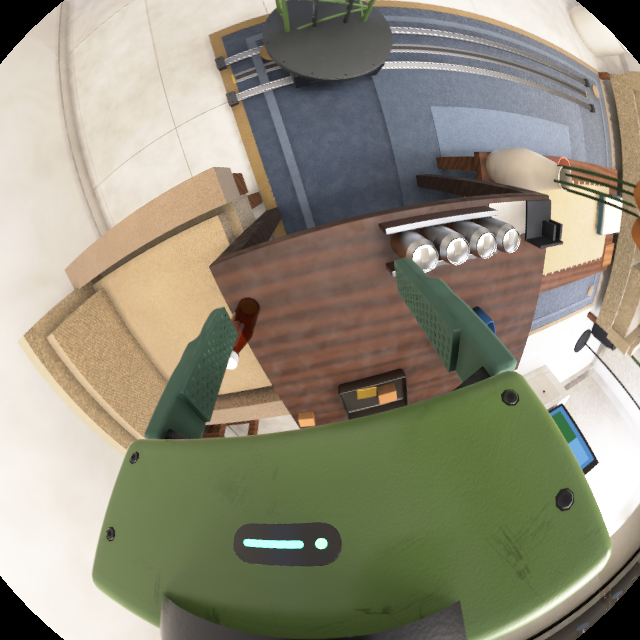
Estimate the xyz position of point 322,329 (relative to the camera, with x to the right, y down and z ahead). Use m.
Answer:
(0.005, 0.021, 0.534)

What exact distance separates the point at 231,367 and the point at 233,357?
19 mm

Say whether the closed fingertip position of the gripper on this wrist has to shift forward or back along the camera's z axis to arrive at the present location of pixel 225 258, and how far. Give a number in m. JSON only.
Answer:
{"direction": "forward", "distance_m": 0.303}

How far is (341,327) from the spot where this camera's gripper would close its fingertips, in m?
0.393

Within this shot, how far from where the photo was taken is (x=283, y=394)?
2.126ft

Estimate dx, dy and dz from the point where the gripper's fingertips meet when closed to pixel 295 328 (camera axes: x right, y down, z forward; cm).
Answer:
(-4.7, 3.1, 38.4)

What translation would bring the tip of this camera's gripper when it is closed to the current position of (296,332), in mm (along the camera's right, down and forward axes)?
(-45, 40, 390)

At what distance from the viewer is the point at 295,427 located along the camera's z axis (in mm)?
2079

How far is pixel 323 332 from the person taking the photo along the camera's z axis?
53.9 cm

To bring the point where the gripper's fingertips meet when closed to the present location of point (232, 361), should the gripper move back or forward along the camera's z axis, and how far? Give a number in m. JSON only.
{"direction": "forward", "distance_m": 0.204}

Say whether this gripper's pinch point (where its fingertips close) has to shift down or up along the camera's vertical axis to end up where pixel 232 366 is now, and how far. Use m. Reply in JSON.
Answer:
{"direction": "down", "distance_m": 0.083}

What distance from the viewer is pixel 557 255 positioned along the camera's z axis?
79.9cm

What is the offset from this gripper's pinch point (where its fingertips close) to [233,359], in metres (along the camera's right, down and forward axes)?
(-0.123, 0.071, 0.203)

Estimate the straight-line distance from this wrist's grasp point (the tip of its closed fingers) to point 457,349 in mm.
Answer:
89

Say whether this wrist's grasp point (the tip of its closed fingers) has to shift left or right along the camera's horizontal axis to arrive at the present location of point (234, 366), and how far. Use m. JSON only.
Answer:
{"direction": "left", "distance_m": 0.124}

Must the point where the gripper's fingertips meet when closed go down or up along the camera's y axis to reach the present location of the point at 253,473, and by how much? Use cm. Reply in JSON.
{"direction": "down", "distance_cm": 4.3}

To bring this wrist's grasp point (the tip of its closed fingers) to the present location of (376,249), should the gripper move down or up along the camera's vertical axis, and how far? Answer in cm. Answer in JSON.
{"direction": "up", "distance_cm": 11.9}

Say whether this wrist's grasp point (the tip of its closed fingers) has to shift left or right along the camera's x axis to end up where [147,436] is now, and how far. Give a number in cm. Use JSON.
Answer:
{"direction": "left", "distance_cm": 5.9}
